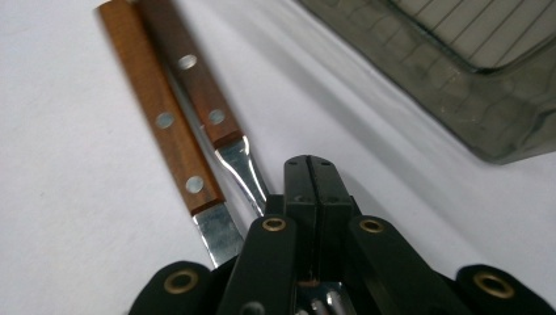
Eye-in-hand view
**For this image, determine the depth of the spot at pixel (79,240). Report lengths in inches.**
4.0

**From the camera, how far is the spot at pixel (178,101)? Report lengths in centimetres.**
11.5

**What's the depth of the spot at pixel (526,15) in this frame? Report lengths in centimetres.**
13.3

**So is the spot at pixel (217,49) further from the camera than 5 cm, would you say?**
Yes.

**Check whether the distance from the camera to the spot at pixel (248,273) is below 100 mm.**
Yes.

